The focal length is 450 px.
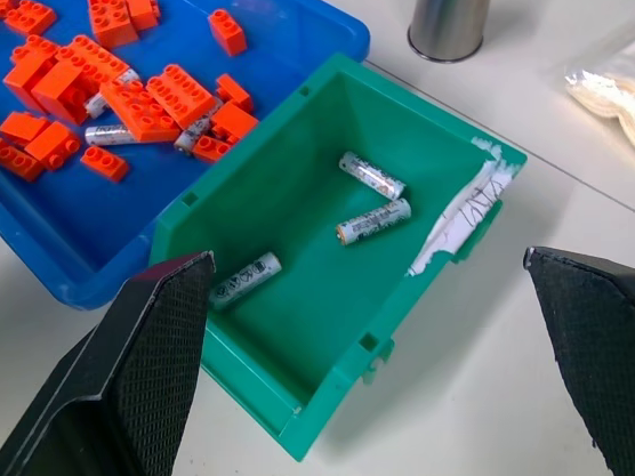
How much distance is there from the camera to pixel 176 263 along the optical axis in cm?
8.8

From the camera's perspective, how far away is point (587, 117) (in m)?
0.339

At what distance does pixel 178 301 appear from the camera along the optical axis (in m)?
0.079

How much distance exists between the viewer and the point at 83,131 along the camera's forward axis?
32.8 cm

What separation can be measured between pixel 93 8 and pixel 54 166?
15.1 cm

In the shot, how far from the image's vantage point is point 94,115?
1.078 feet

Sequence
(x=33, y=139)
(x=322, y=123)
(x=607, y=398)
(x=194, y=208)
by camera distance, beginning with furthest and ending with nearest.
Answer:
(x=33, y=139), (x=322, y=123), (x=194, y=208), (x=607, y=398)

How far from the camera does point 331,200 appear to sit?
11.67 inches

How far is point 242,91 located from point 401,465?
261mm

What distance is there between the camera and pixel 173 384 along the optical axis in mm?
75

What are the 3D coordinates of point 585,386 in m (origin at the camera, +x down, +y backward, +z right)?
(0.027, -0.082, 0.049)

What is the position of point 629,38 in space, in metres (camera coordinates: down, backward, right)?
(-0.155, -0.351, 0.241)

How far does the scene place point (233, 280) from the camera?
0.264m

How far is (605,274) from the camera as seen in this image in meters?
0.078

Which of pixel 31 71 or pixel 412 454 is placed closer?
pixel 412 454

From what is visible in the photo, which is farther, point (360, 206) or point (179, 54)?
point (179, 54)

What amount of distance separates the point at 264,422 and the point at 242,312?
73mm

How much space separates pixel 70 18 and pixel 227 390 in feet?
1.172

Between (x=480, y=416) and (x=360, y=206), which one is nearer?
(x=480, y=416)

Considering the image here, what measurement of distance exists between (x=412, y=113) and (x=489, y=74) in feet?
0.510

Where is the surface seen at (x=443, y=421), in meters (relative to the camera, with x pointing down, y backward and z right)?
(0.098, -0.241, 0.067)

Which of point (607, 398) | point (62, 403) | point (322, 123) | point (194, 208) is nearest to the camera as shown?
point (62, 403)

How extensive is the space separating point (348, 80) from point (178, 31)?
0.639 ft
